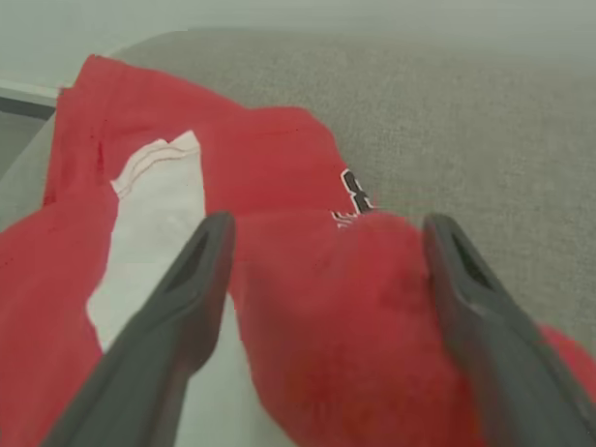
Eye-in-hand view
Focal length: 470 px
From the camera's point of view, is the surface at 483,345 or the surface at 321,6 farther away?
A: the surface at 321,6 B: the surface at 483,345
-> A
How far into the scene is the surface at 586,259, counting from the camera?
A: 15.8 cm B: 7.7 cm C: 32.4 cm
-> A
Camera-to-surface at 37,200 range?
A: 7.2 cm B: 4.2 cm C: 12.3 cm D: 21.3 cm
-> D
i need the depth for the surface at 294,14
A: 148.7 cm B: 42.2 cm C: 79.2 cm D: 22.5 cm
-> B
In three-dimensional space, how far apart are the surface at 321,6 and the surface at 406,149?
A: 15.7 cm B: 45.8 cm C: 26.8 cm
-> C
